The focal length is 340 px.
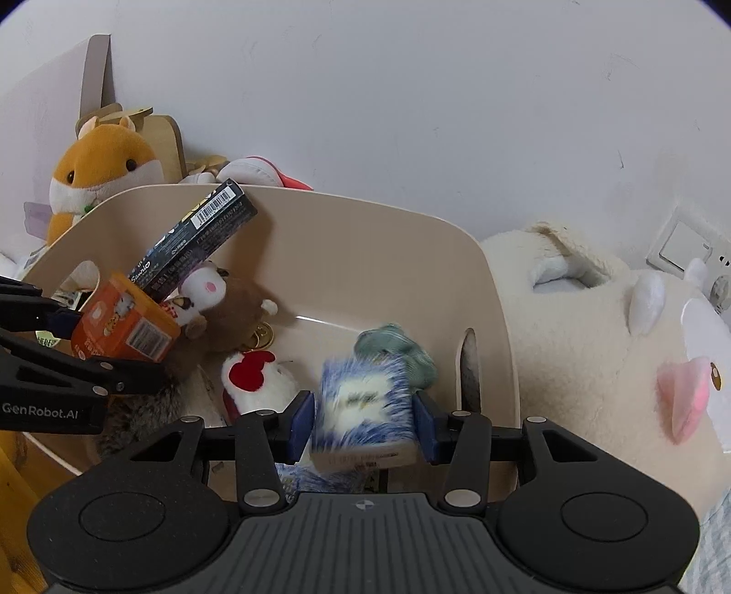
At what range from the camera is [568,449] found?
0.074m

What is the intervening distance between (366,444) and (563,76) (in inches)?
13.53

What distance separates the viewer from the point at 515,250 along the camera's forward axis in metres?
0.263

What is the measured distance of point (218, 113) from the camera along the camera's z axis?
1.141 ft

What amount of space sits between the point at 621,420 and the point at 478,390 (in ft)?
0.267

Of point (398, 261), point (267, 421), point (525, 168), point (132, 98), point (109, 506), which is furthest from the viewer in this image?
point (132, 98)

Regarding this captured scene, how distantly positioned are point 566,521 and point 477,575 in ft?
0.067

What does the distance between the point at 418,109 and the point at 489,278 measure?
0.220 meters

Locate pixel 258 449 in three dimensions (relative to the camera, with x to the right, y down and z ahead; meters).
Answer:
(-0.025, 0.031, 0.075)

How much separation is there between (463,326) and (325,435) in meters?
0.122

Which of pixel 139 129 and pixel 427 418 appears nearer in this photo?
pixel 427 418

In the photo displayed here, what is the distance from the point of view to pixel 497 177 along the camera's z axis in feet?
1.036

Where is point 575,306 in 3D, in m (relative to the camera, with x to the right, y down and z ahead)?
(0.128, -0.007, 0.178)

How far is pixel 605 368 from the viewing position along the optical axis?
0.471 feet

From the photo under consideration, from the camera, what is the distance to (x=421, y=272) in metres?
0.237

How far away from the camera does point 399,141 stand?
32.3cm

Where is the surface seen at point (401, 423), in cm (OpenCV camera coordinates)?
(1.4, 3.9, 12.3)

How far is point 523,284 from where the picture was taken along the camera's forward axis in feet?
0.728

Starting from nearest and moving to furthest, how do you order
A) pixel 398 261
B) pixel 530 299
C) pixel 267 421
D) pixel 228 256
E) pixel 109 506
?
1. pixel 109 506
2. pixel 267 421
3. pixel 530 299
4. pixel 398 261
5. pixel 228 256

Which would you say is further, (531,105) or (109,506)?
(531,105)

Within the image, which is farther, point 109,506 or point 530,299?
point 530,299

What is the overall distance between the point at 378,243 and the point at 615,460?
0.664 feet

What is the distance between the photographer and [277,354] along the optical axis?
0.270 metres
